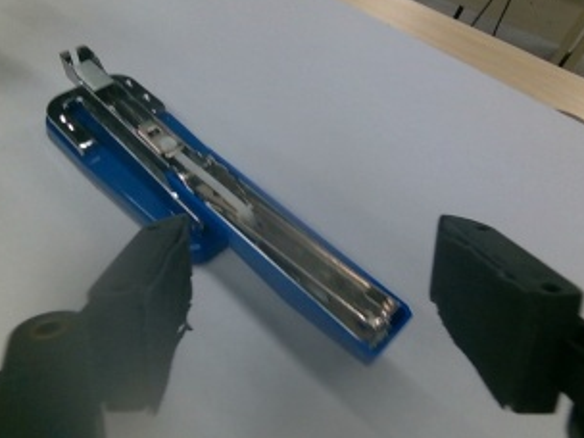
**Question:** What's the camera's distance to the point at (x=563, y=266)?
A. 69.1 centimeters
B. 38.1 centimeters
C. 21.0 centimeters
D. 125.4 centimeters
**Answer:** C

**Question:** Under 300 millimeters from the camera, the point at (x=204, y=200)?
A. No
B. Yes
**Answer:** B

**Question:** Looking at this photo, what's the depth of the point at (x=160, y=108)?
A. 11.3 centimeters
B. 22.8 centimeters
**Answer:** B

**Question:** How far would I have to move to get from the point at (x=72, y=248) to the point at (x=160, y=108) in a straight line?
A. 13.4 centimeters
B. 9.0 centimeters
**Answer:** B

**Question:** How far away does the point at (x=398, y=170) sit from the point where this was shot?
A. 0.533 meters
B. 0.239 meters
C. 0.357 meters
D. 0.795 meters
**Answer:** B

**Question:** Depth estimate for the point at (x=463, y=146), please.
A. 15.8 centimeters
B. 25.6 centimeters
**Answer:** B

